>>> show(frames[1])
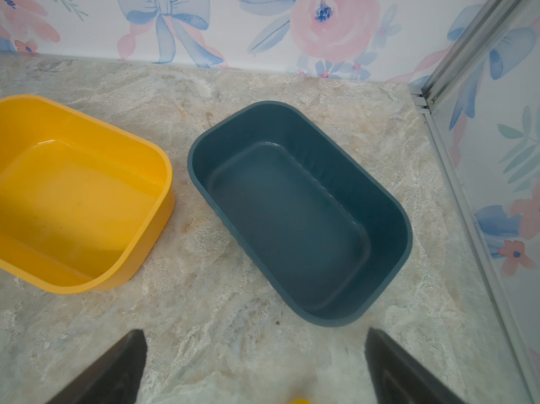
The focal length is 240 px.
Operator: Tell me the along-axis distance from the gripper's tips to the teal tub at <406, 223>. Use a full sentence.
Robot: Moving straight along its axis, the tool tip reaches the level of the teal tub at <406, 223> after 6.0 inches.
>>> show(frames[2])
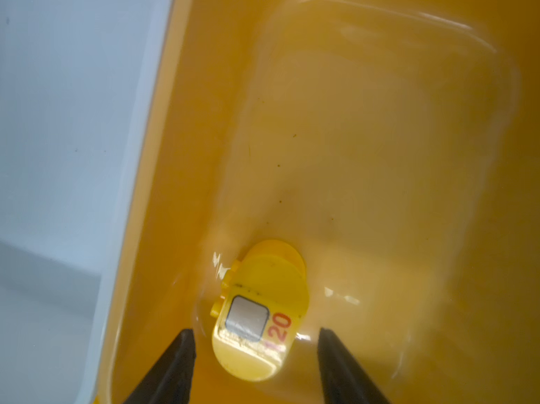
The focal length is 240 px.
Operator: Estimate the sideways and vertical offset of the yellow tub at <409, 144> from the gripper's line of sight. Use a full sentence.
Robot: Lining up the fingers on the yellow tub at <409, 144> means moving them 3.4 inches right and 2.3 inches up.
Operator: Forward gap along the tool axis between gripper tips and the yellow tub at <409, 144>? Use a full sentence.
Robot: In the pointing direction, the distance still to close between the jaws and the yellow tub at <409, 144> is 2.7 inches.
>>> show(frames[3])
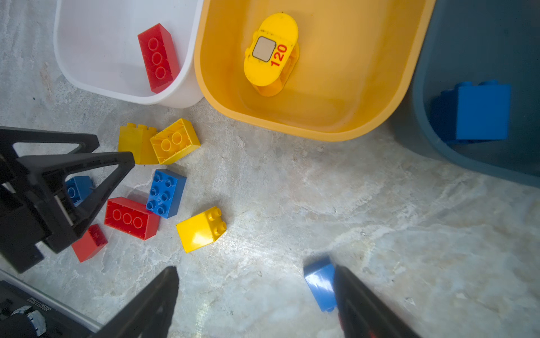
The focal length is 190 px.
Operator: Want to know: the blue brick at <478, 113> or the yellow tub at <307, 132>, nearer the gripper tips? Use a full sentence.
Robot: The jaws are nearer to one of the blue brick at <478, 113> and the yellow tub at <307, 132>, namely the yellow tub.
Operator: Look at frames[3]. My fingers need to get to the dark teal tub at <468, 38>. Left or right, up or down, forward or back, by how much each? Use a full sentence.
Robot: Getting the fingertips onto the dark teal tub at <468, 38> requires moving 7.5 inches right, 4.3 inches up and 5.4 inches forward.
